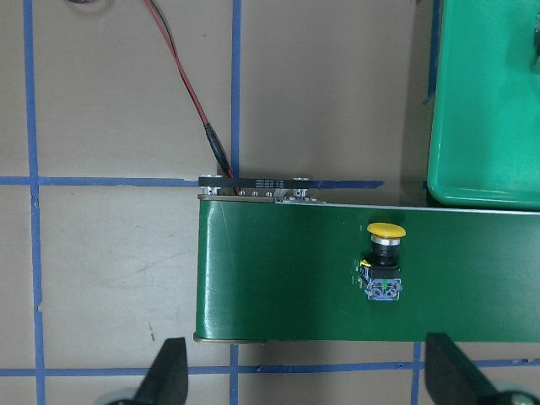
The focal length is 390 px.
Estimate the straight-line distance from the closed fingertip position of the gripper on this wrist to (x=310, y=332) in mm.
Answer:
279

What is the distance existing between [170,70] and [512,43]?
1.395ft

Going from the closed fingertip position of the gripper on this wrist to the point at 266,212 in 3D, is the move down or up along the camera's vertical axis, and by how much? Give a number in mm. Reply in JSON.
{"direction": "up", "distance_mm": 49}

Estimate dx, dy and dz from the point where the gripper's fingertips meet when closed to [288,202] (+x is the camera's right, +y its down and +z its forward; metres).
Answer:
(0.005, -0.060, 0.256)

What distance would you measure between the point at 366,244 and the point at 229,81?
25.0 centimetres

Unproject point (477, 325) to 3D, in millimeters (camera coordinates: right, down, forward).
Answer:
(230, 136, 439)

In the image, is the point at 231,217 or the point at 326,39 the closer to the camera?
the point at 231,217

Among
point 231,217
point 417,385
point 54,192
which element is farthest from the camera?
point 417,385

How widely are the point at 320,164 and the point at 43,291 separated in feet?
1.225

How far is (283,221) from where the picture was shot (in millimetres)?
415

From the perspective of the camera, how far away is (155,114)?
18.43 inches

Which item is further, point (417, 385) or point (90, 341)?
point (417, 385)

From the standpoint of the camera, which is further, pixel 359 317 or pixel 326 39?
pixel 326 39

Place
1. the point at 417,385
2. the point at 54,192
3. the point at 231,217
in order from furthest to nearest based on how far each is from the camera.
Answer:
the point at 417,385
the point at 54,192
the point at 231,217

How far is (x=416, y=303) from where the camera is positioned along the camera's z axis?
0.432m

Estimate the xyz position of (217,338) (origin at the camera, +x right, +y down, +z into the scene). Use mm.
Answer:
(-59, 144, 419)

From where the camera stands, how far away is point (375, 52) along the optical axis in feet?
1.576

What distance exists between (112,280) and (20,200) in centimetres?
14.4

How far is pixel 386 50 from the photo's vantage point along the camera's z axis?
481mm

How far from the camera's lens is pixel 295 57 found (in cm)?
47.4

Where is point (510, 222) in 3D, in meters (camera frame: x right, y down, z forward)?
(0.266, 0.020, 0.435)

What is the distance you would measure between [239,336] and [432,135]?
0.324 meters

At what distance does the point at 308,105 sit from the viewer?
0.480 meters

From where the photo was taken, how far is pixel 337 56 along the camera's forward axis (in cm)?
47.7

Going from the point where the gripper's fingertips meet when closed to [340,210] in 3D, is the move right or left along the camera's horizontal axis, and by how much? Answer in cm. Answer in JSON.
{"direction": "right", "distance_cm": 6.1}

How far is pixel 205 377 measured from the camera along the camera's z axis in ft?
1.635

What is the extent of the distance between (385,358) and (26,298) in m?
0.458
